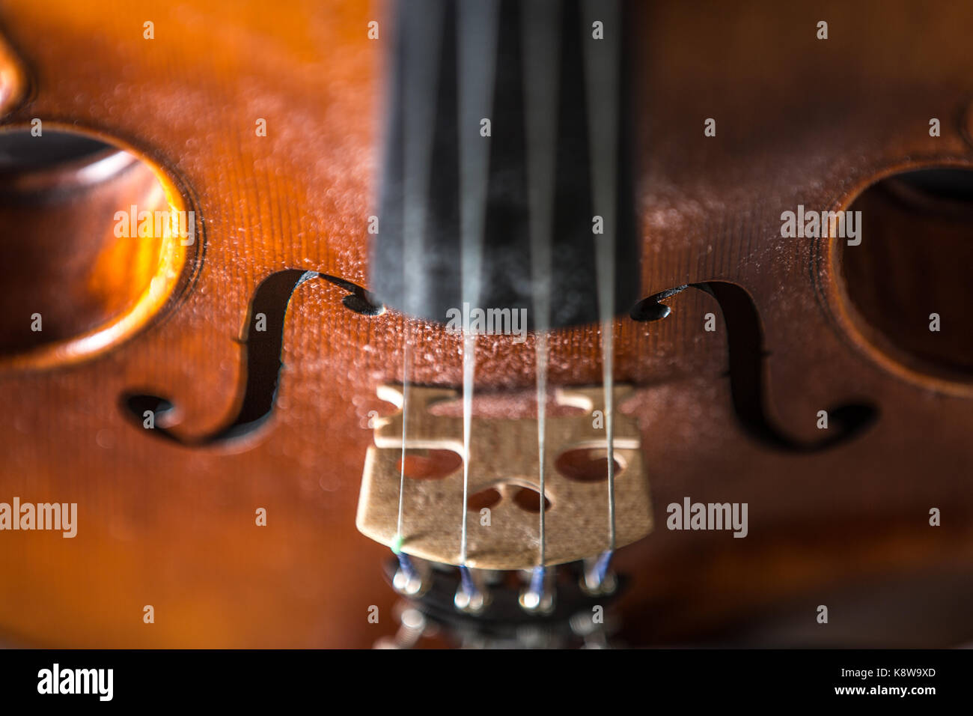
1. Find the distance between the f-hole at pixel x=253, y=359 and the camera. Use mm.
Roughly 214 millimetres.
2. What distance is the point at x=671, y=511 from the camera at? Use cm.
Roughly 23.2 centimetres.
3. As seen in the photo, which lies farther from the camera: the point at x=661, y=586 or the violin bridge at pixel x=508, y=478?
The point at x=661, y=586.
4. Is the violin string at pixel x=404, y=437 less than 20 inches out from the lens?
Yes.
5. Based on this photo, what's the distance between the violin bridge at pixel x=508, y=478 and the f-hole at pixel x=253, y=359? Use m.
Roughly 0.047 metres.
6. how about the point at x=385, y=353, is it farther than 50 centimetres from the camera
No.
